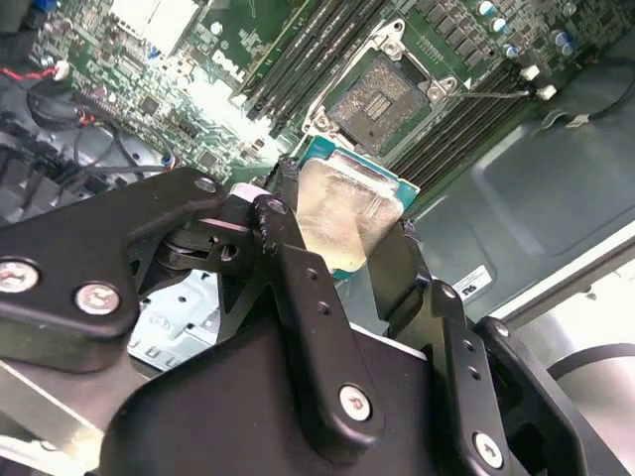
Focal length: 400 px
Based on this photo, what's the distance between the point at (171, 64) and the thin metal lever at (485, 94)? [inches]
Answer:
9 in
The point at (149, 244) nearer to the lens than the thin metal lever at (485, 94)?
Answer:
Yes
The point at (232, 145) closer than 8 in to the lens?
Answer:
No
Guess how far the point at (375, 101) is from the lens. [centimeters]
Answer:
29 cm
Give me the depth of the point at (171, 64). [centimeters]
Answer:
28 cm
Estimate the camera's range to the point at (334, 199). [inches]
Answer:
6 in
